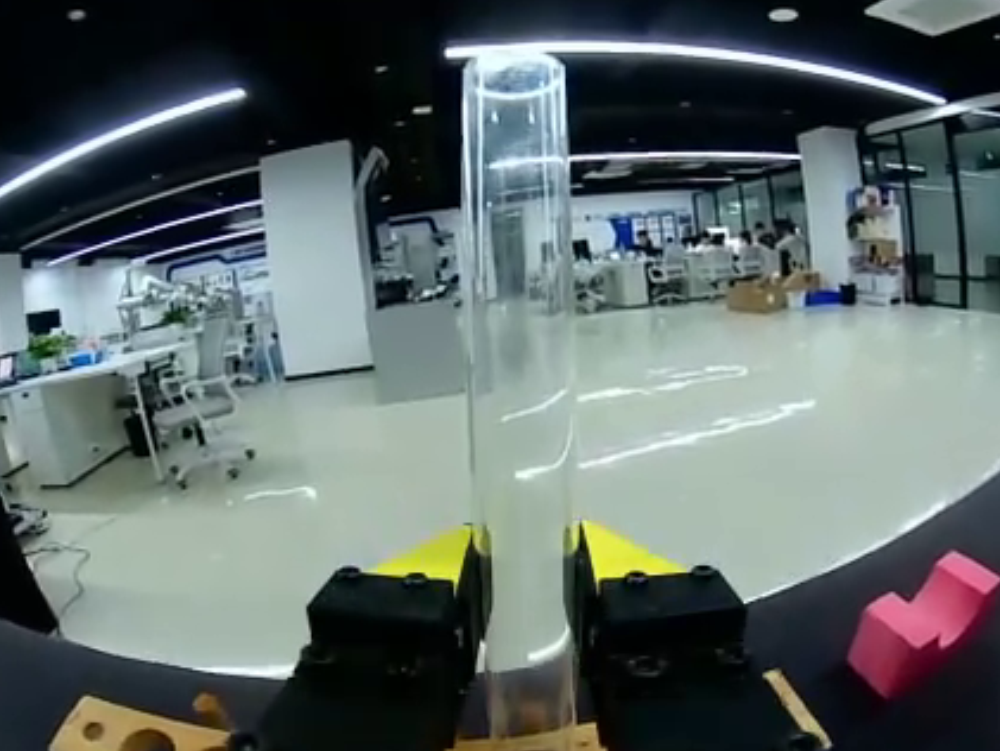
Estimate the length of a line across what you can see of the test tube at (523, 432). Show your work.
Physical size ≈ 2.0 cm
Endpoints: (469, 434), (574, 432)
Size in pixels = √((574 − 469)² + (434 − 432)²) = 105 px
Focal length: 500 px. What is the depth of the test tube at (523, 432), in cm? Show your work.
Depth = focal length × physical size / size in pixels = 500 × 2.0 / 105 = 9.5 cm
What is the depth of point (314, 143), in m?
4.45
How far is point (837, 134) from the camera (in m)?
5.08
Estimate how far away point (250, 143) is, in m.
4.12
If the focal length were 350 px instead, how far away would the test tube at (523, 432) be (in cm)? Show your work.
Depth = focal length × physical size / size in pixels = 350 × 2.0 / 105 = 6.7 cm
